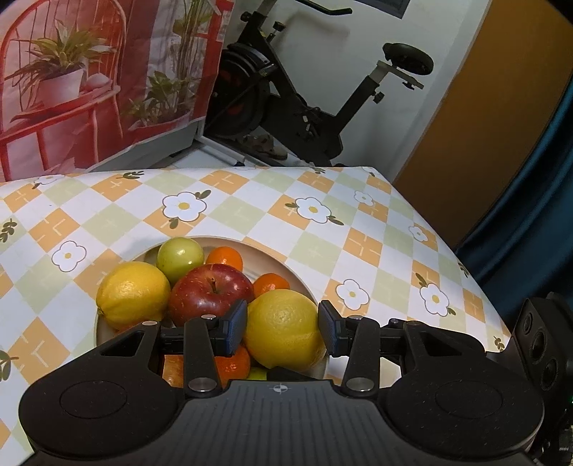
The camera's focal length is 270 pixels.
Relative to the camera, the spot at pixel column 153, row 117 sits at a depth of 85.6 cm.
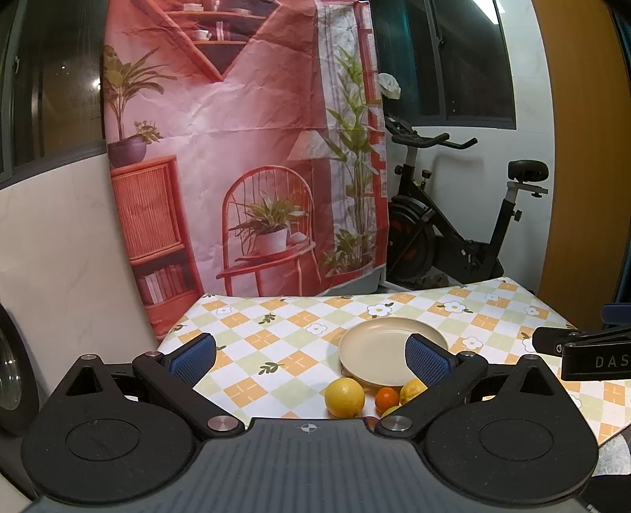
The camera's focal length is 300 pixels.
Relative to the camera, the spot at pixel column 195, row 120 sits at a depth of 81.8 cm.
